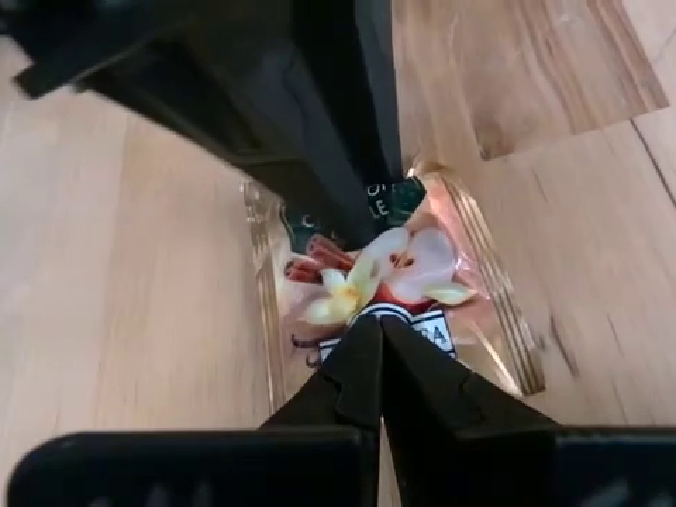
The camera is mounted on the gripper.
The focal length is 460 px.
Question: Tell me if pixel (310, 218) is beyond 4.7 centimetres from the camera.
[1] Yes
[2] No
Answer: [1]

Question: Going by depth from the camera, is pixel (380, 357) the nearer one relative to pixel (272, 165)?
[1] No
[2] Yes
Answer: [2]

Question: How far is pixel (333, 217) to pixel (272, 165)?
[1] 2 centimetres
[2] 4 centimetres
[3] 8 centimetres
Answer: [1]

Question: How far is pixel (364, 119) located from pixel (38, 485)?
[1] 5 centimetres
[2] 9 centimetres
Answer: [2]

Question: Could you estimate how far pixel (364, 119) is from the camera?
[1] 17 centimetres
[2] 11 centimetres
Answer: [2]

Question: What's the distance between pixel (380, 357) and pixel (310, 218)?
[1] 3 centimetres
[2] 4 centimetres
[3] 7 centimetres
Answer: [2]

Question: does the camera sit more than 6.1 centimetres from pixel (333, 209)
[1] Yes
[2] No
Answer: [1]

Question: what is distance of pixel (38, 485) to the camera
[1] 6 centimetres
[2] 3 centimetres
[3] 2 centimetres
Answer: [2]

